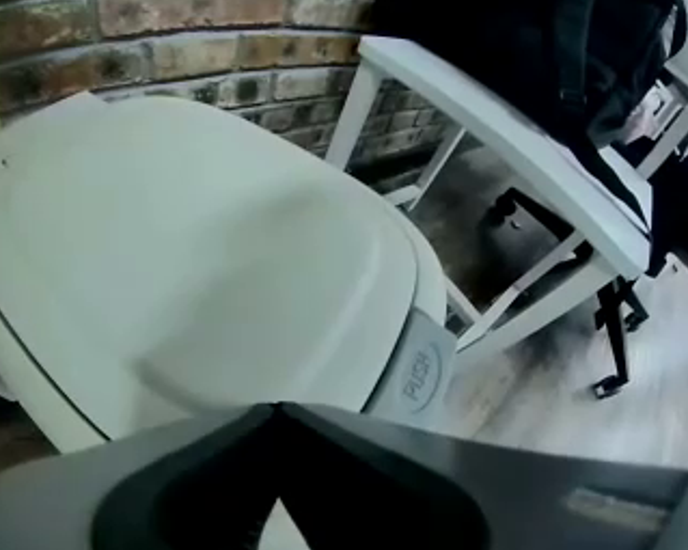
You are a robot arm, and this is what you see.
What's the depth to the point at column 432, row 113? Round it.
~85 cm
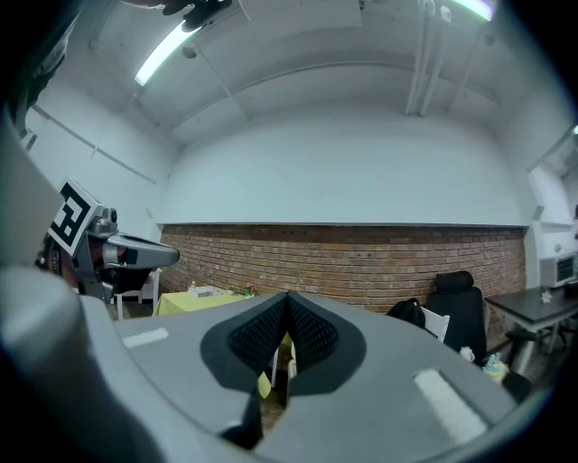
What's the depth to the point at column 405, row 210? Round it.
~84 cm
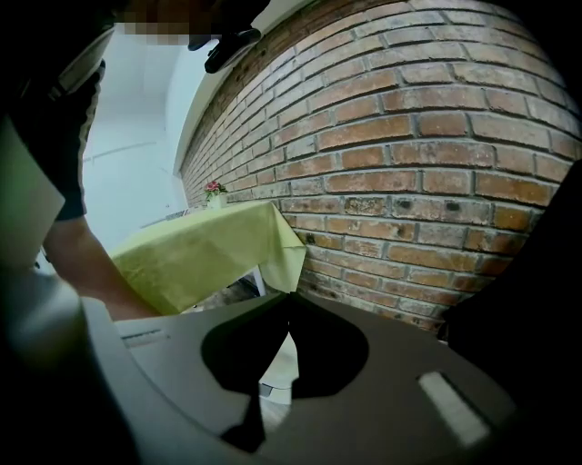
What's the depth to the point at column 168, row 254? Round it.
~28 cm
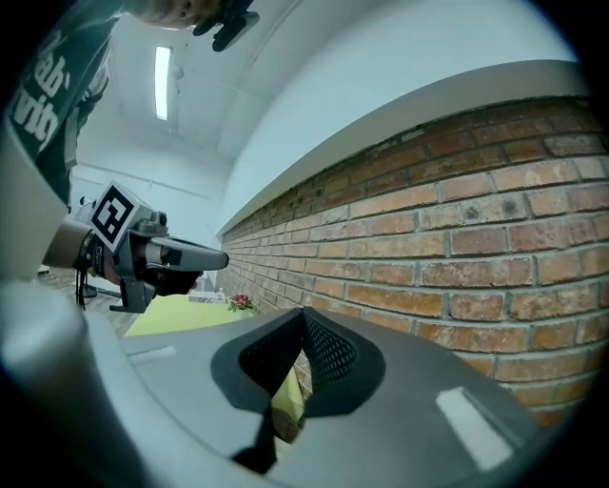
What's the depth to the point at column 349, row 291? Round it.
~37 cm
